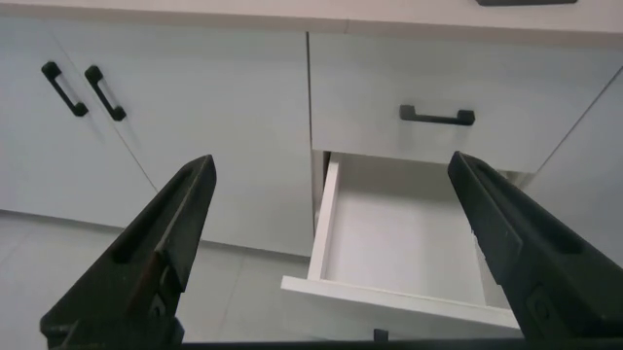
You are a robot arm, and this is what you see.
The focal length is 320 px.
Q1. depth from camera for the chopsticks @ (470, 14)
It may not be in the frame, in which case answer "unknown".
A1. unknown

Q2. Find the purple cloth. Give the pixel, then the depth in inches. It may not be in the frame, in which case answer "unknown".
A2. unknown

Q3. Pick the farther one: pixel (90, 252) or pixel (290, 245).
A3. pixel (90, 252)

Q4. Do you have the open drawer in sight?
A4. yes

